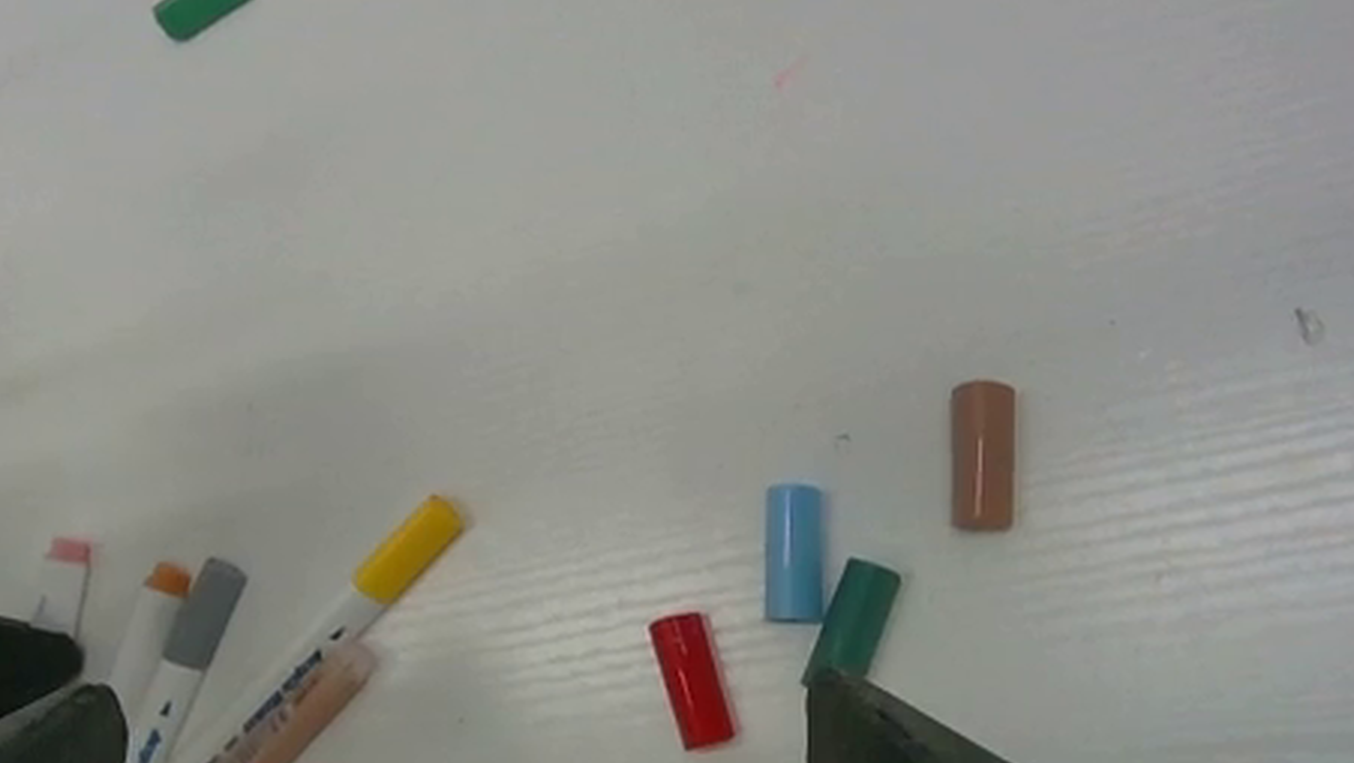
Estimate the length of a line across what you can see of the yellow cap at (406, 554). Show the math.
Physical span ≈ 3.2 cm
Endpoints: (367, 594), (454, 507)
Span in the image = √((454 − 367)² + (594 − 507)²) = 123 px
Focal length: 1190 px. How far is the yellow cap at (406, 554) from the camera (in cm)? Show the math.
Depth = focal length × physical span ÷ span in the image = 1190 × 3.2 ÷ 123 = 31.0 cm
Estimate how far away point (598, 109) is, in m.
0.30
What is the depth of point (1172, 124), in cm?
24.6
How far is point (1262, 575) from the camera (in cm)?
23.0
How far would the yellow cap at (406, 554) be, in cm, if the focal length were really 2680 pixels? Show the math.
Depth = focal length × physical span ÷ span in the image = 2680 × 3.2 ÷ 123 = 69.7 cm
